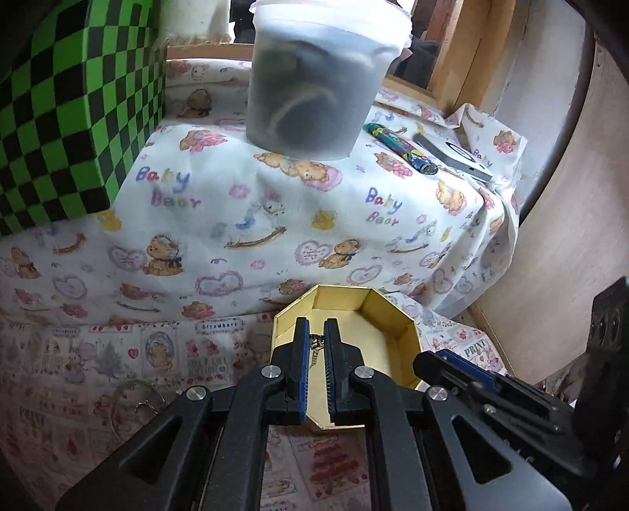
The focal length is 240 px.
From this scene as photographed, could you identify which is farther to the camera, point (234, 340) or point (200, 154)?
point (234, 340)

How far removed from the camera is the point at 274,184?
0.122m

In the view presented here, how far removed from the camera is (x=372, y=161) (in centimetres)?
15.5

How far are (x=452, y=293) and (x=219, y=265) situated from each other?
0.351 m

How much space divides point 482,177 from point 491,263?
13.8cm

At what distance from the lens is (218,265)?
0.515 feet

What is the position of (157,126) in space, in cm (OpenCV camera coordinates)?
(-11.6, -10.2, 13.1)

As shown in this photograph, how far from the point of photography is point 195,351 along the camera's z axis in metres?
0.177

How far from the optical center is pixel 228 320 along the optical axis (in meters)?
0.204

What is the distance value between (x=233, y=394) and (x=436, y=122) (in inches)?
13.12

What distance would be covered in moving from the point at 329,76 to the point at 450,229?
178 mm

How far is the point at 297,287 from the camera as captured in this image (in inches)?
8.18

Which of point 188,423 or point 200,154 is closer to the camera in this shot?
point 188,423

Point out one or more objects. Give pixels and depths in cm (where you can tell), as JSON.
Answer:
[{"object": "lidded plastic tub", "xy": [314, 78], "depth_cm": 9.7}, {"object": "green checkered box", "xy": [67, 117]}, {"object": "yellow octagonal box", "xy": [387, 314], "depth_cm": 21.2}, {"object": "silver ring", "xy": [136, 405]}, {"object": "silver chain", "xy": [315, 349]}, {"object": "lighter", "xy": [401, 147], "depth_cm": 17.9}]

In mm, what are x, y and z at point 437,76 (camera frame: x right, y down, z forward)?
(177, -266, 233)

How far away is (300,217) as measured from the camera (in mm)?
147

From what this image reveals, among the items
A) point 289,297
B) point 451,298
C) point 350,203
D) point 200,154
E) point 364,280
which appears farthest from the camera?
point 451,298

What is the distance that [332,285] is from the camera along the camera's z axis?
208mm
